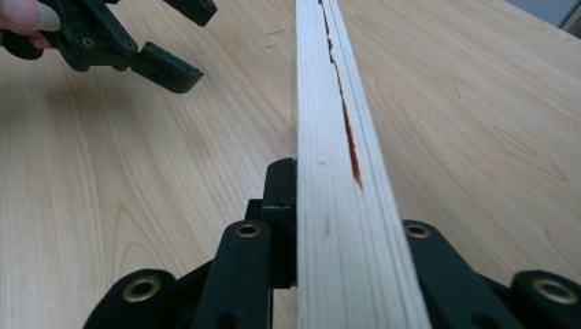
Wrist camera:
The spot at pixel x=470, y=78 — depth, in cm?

27.8 centimetres

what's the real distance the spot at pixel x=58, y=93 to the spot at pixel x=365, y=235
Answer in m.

0.301 metres

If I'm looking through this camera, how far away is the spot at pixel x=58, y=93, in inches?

10.1 inches

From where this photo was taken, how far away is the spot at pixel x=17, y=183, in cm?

20.5 centimetres

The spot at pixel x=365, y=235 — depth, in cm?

6.4 centimetres

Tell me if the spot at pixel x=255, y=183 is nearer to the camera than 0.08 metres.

No

